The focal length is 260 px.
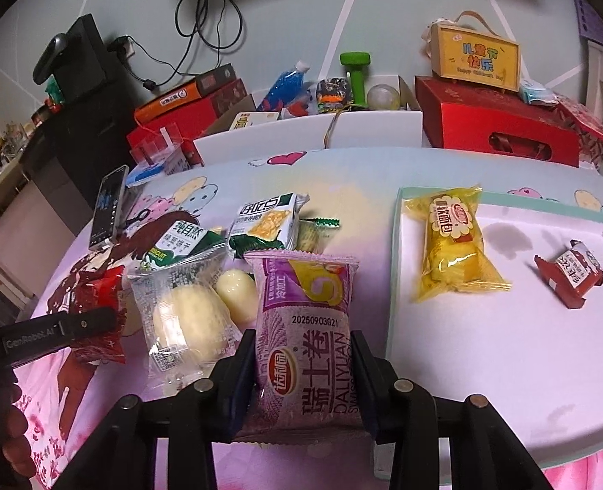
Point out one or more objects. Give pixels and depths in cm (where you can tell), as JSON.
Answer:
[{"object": "yellow cake packet", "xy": [454, 244], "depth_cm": 15.1}, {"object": "table stand white boxes", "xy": [308, 132], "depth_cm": 38.9}, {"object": "blue bottle", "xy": [283, 83], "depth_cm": 53.9}, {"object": "purple Swiss-roll packet", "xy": [308, 329], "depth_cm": 9.6}, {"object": "green dumbbell", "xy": [355, 75], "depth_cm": 51.4}, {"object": "small red candy packet", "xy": [571, 272]}]

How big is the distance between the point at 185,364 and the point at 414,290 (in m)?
0.169

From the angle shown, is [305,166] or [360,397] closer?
[360,397]

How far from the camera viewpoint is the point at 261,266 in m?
0.115

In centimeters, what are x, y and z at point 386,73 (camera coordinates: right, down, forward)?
(21.0, -43.5, 52.5)

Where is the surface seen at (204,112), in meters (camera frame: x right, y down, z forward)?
(-0.217, -0.306, 0.509)

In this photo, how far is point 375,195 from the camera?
0.883 feet

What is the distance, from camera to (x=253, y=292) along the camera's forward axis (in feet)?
0.631

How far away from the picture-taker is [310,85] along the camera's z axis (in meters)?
0.580

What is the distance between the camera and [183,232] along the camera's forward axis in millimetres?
213

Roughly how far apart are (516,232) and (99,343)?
0.368m

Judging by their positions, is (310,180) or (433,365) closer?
(433,365)

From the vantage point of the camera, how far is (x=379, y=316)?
6.95 inches

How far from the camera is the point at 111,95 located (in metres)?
0.517

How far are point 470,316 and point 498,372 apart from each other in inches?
1.87

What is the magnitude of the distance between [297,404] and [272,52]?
739mm

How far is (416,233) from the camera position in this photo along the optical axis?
0.217 metres
